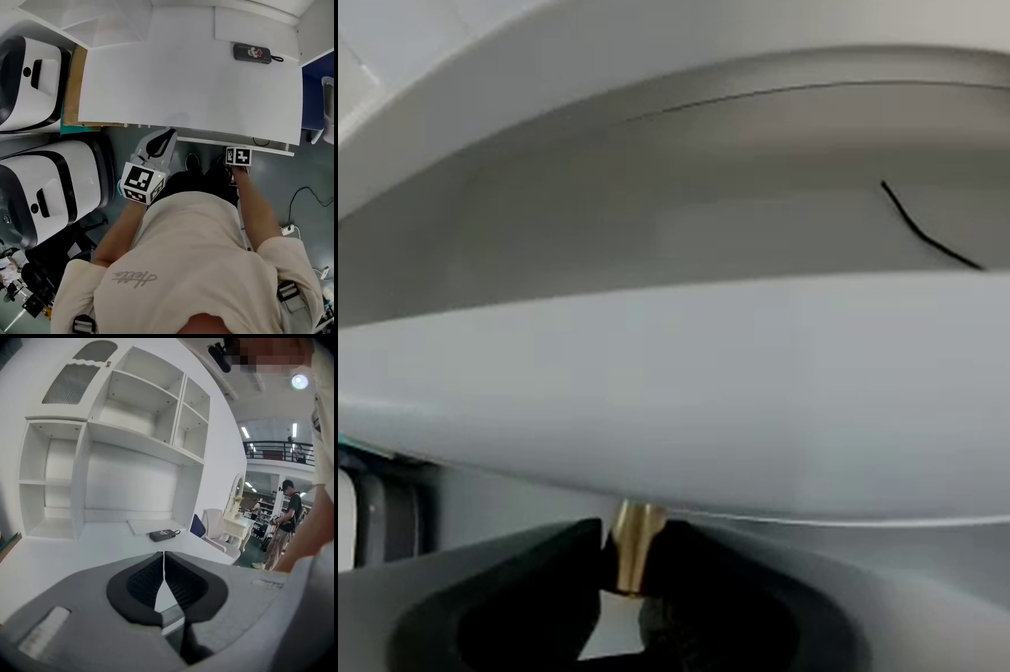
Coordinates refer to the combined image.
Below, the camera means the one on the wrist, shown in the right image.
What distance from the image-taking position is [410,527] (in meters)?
0.598

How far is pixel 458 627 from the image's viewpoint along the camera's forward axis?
4.3 centimetres

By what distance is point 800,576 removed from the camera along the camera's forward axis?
6.8 centimetres

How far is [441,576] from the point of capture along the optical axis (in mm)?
54

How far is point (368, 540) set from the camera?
0.553 meters

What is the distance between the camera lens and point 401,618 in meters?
0.040

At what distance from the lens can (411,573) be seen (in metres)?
0.053

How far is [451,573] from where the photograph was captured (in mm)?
57

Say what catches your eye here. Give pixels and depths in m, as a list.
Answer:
- brass knob (633, 543): 0.091 m
